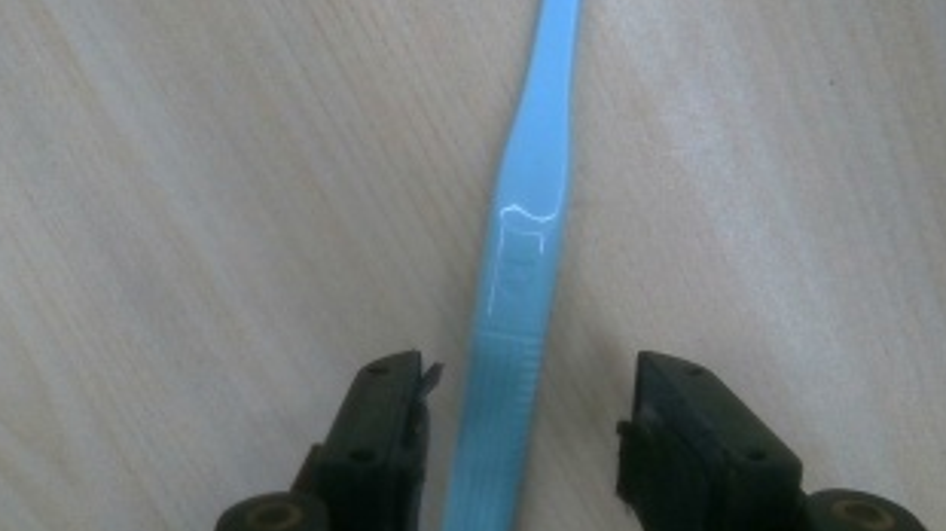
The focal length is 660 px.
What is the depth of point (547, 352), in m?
0.118
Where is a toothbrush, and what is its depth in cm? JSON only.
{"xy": [526, 221], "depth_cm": 11.0}
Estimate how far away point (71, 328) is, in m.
0.122
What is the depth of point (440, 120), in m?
0.111
